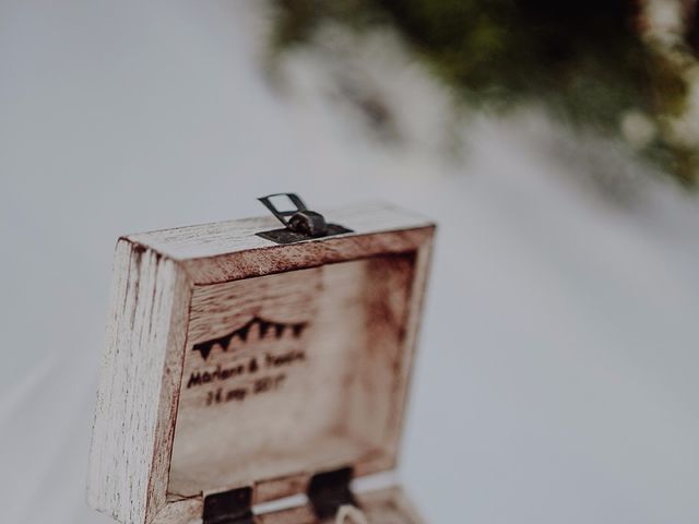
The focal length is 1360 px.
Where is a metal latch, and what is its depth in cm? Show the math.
Position in the image: (297, 222)
Opposite edges: (258, 199), (352, 231)
Span in the image = sqrt((352 - 258)^2 + (231 - 199)^2) = 99 px
Real span: about 2.4 cm
Distance = focal length * real span / span in the image = 1360 * 2.4 / 99 = 33.0 cm
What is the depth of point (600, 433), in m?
0.412
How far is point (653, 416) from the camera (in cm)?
41.9
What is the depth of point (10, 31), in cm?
45.2
